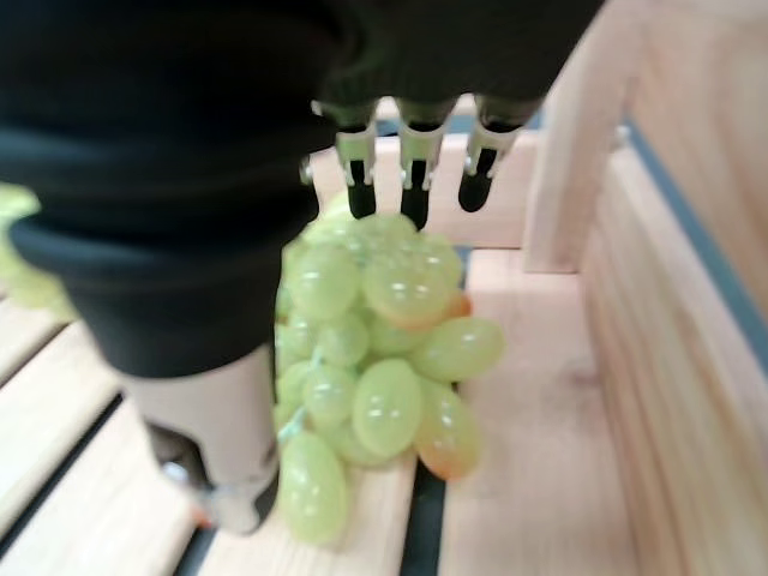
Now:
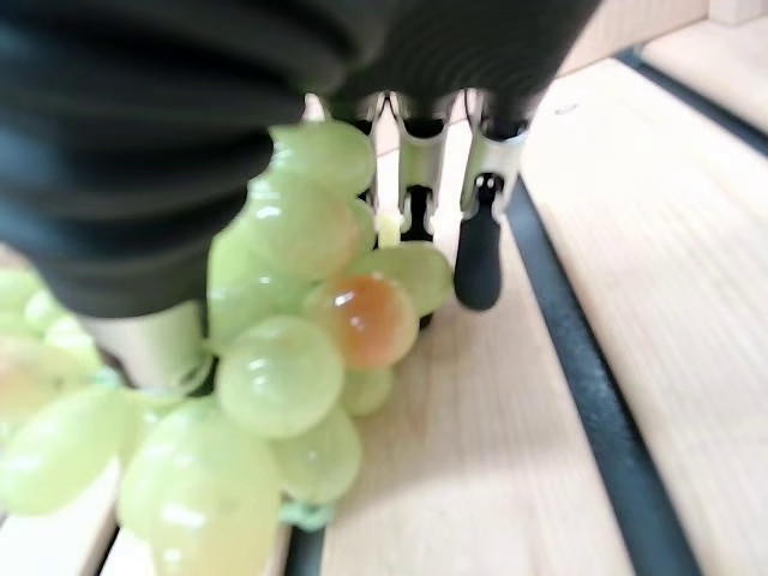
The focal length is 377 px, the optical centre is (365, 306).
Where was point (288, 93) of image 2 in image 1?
on the gripper
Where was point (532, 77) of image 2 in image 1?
on the gripper
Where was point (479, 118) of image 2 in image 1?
on the gripper
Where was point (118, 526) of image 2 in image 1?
out of view
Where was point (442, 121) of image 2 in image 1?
on the gripper
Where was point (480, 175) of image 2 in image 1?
on the gripper
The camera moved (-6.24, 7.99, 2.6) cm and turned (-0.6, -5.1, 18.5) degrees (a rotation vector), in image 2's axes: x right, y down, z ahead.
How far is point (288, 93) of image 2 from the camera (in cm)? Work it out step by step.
Same point in image 1: it moves with the camera, so can't triangulate
Depth by eye ≈ 5.3 cm
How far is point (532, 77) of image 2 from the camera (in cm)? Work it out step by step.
Same point in image 1: it moves with the camera, so can't triangulate
Depth by eye ≈ 7.6 cm
